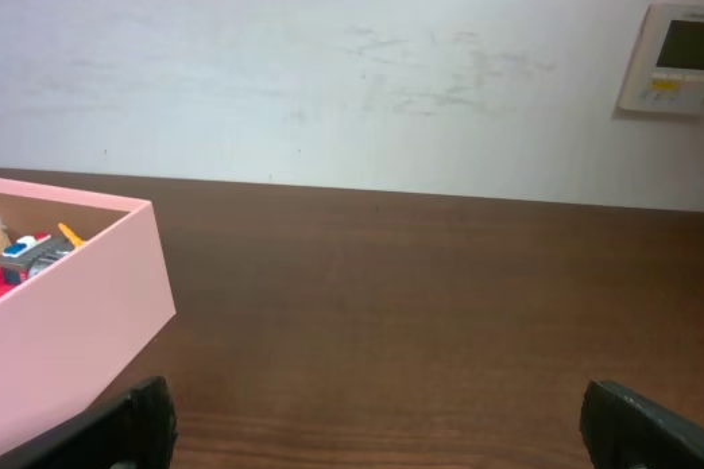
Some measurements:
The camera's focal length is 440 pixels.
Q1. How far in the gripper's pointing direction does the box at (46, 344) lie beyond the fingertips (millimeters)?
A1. Moving straight along its axis, the tool tip reaches the level of the box at (46, 344) after 121mm.

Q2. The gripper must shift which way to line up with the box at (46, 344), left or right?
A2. The box at (46, 344) lies to the gripper's left.

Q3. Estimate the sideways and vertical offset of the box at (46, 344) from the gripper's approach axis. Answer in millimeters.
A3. To center the box at (46, 344) on the tool axis, the gripper moves 188mm left and 82mm down.

